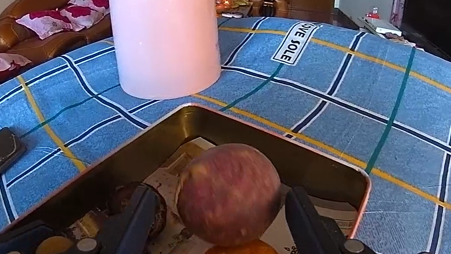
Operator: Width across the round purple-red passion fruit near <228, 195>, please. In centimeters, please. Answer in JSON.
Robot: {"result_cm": 4.7}
